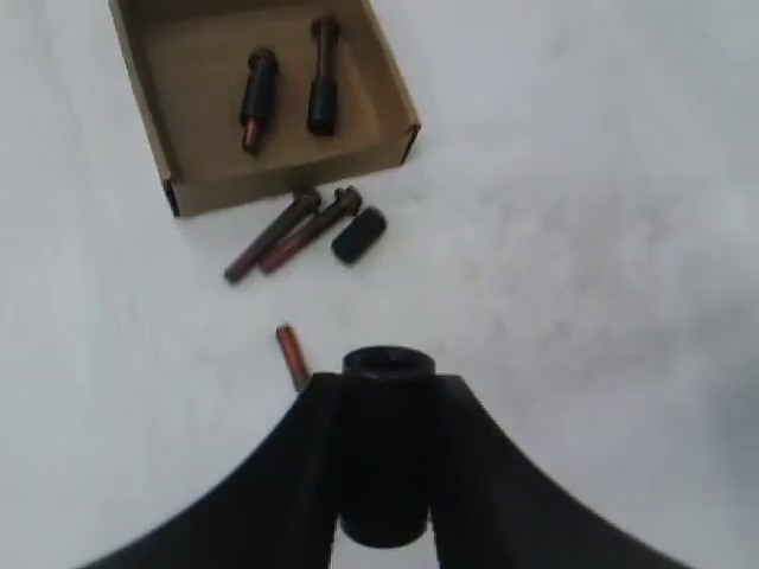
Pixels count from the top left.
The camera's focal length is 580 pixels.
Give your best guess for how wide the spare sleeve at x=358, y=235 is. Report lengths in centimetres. Approximately 1.8 cm
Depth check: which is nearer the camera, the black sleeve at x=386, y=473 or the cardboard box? The black sleeve
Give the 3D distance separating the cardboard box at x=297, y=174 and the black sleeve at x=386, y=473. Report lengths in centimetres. Approximately 26.5 cm
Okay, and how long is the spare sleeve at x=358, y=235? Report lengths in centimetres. Approximately 3.9 cm
